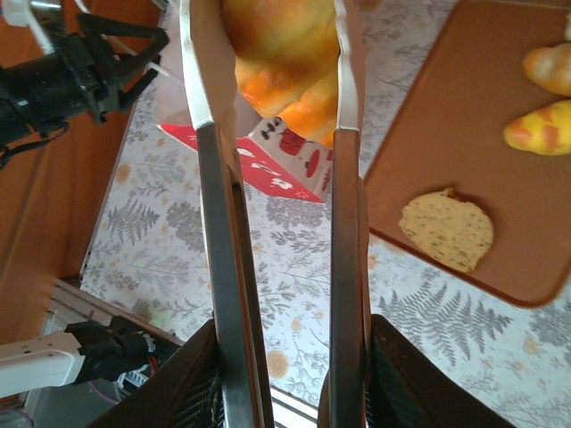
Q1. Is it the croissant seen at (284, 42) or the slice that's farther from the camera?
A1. The slice.

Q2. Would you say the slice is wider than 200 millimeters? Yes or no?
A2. No.

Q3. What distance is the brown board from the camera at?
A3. 476 millimeters.

